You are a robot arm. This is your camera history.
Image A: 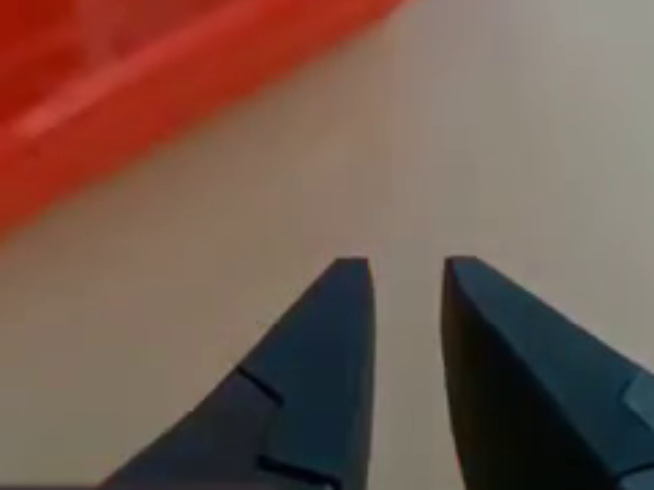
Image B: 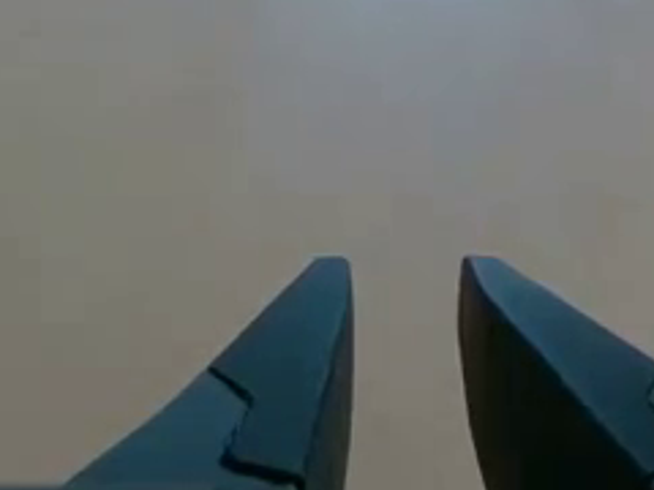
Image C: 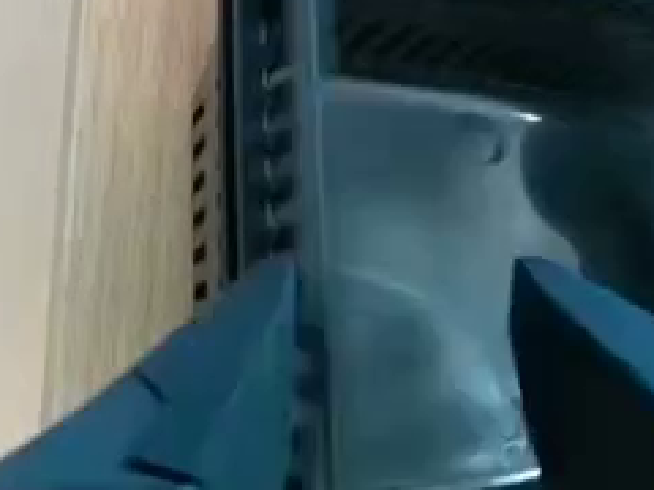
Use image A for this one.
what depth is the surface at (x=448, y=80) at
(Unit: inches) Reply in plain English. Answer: The surface at (x=448, y=80) lies at roughly 7.7 in from the camera.
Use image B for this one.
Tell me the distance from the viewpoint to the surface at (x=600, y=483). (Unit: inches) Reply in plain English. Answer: The estimated depth of the surface at (x=600, y=483) from the camera is 2.7 in.
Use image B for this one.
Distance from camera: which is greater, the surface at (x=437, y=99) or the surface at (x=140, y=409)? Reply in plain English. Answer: Between the surface at (x=437, y=99) and the surface at (x=140, y=409), the more distant from the lens is the surface at (x=437, y=99).
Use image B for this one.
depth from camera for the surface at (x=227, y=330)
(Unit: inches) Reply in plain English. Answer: From where the picture was taken, the surface at (x=227, y=330) is about 8.5 in away.
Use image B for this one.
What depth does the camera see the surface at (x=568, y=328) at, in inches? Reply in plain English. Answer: From the look of it, the surface at (x=568, y=328) is 3.4 in from the camera.
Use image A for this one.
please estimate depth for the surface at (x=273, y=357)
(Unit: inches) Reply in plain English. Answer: The range from the camera to the surface at (x=273, y=357) is 3.1 in.
